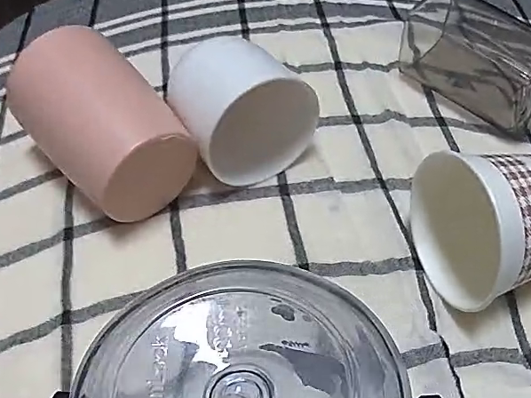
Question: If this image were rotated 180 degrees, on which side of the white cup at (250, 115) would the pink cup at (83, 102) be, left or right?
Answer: Right.

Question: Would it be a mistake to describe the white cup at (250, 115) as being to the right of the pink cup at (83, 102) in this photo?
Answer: No.

